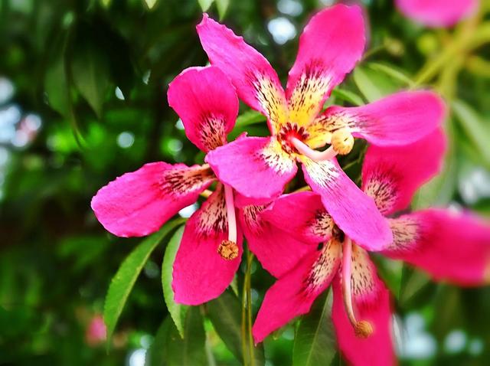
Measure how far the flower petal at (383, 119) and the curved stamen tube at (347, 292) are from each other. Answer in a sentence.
Measured point to point, the flower petal at (383, 119) and the curved stamen tube at (347, 292) are 0.081 m apart.

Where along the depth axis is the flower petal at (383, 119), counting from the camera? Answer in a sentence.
The estimated depth of the flower petal at (383, 119) from the camera is 0.499 m.

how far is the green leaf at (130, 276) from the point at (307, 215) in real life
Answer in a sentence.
The real-world distance between the point at (307, 215) and the green leaf at (130, 276) is approximately 0.114 m.

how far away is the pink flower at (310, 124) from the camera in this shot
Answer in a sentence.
The image puts the pink flower at (310, 124) at a depth of 0.525 m.

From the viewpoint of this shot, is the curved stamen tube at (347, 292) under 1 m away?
Yep.

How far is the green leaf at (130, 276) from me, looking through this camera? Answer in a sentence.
Along the camera's viewing axis, the green leaf at (130, 276) is 0.552 m out.

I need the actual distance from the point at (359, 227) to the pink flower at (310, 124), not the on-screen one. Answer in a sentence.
Between the point at (359, 227) and the pink flower at (310, 124), the distance is 0.071 m.

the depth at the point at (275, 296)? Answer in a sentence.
The depth of the point at (275, 296) is 0.501 m.

